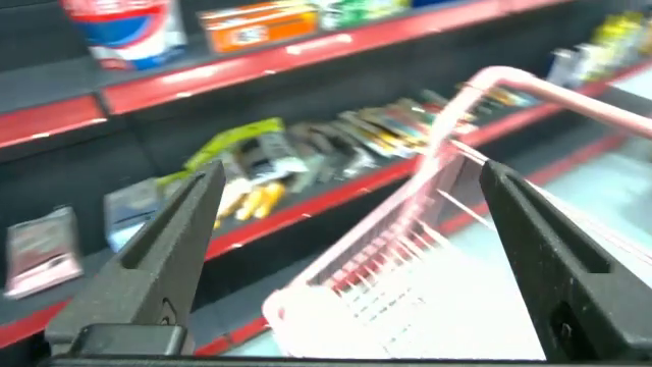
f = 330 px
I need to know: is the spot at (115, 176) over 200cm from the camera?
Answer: No
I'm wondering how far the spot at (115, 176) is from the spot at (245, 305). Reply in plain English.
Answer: The spot at (245, 305) and the spot at (115, 176) sit about 55.5cm from each other.
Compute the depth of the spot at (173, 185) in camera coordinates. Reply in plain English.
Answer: Judging by eye, the spot at (173, 185) is 89.6cm from the camera.
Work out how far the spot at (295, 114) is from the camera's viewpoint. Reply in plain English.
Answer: The picture puts the spot at (295, 114) at a depth of 107.6cm.
